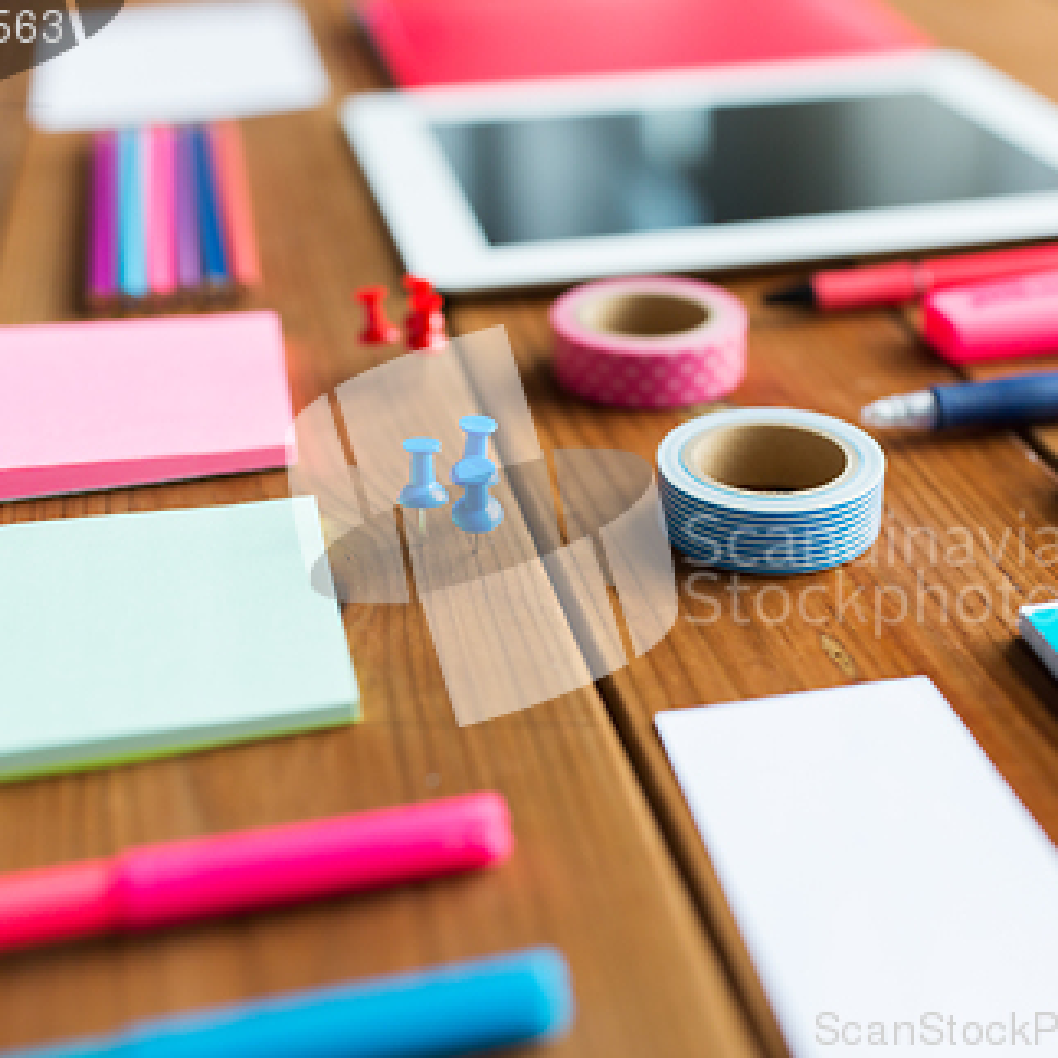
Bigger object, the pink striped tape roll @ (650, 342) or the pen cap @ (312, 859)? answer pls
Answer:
The pen cap.
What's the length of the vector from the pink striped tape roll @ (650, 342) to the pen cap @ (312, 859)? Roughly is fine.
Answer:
Roughly 7 in.
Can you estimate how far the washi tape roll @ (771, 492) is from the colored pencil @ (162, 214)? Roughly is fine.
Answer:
Roughly 9 in.
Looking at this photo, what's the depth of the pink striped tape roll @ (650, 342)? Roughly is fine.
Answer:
Roughly 19 in.
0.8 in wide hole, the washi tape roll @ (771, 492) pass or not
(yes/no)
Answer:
No.
